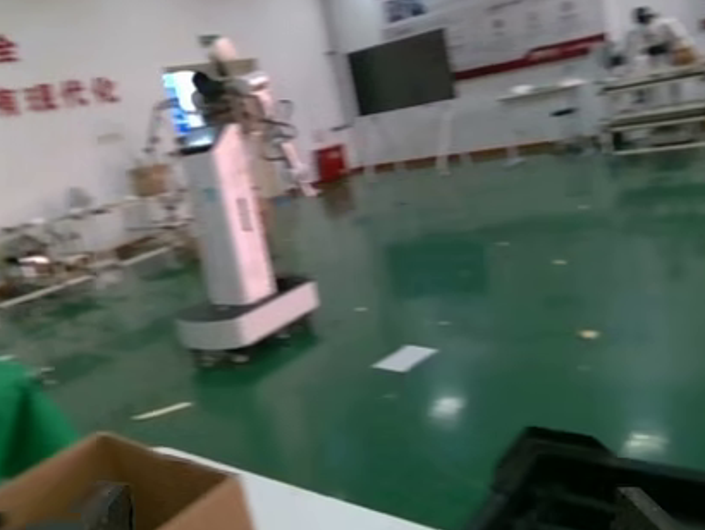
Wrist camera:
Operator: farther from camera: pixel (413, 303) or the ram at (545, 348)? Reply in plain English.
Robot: The camera can't see the ram from here.
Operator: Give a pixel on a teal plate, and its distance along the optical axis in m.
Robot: No teal plate in view, so I can't say.
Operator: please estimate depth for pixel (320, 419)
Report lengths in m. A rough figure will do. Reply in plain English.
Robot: It's roughly 2.7 m from the lens.
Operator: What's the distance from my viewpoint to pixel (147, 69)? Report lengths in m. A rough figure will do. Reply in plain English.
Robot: 7.2 m from the camera.
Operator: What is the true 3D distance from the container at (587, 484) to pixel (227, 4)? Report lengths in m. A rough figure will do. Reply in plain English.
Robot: Somewhere around 8.4 m.
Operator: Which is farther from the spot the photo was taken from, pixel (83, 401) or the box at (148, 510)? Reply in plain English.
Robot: My answer is pixel (83, 401).
